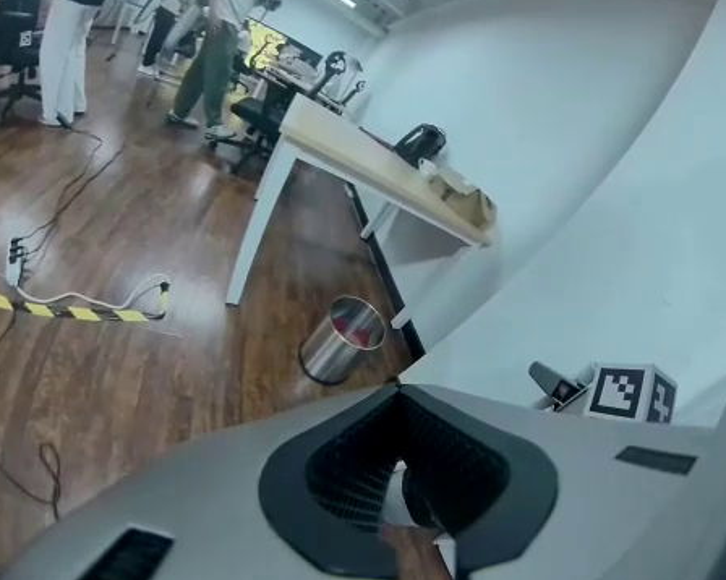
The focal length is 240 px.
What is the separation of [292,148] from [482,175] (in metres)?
1.05

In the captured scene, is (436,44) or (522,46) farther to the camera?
(436,44)

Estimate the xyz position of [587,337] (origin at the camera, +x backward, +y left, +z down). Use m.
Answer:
(-0.493, -0.588, 0.150)

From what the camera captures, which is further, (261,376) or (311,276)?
(311,276)

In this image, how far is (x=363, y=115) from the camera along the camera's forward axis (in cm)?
302.9

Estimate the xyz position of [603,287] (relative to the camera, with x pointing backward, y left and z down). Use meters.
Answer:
(-0.469, -0.634, 0.015)

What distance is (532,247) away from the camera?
2.882 feet

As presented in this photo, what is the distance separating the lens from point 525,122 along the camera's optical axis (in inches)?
36.74

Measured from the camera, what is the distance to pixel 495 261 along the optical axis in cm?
103.4

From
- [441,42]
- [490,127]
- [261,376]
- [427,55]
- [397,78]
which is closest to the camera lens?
[261,376]

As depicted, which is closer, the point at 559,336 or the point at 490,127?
the point at 559,336

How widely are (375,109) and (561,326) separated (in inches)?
132.03

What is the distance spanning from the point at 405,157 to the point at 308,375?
1399mm

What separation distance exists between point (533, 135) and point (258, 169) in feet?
6.78

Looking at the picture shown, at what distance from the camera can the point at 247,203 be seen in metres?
1.53

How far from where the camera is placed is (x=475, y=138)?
1.23m

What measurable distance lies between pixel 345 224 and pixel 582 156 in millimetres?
1753

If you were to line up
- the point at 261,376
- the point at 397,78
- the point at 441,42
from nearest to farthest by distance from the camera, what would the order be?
the point at 261,376, the point at 441,42, the point at 397,78

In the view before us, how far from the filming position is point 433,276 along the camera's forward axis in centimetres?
128.8

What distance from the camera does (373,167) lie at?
749 millimetres

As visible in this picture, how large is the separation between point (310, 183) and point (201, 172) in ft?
3.43

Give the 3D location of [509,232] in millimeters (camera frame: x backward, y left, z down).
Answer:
(-983, -677, -258)

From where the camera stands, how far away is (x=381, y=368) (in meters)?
1.22
